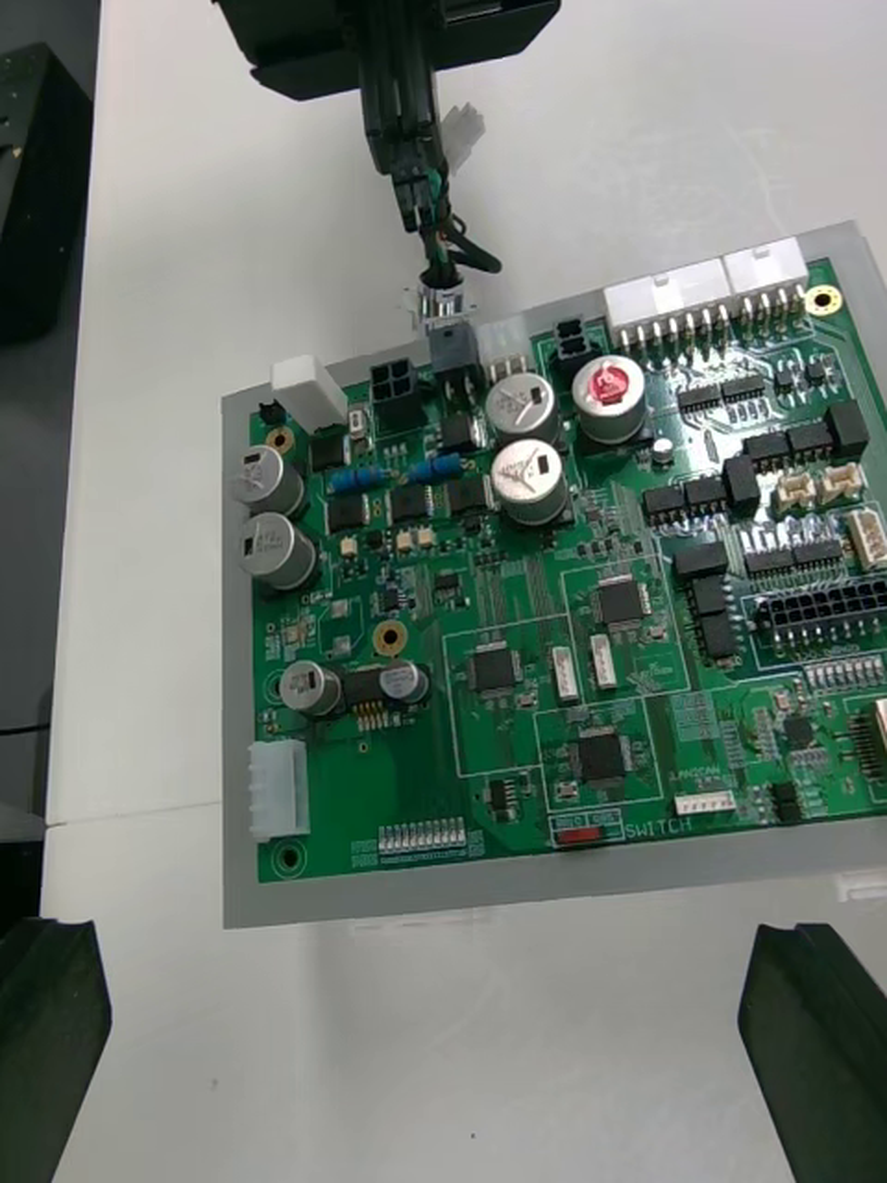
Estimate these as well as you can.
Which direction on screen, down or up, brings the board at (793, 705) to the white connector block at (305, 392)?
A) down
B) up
B)

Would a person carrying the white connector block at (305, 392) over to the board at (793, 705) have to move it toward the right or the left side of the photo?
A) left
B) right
B)

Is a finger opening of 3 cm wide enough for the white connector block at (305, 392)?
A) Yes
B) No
A)

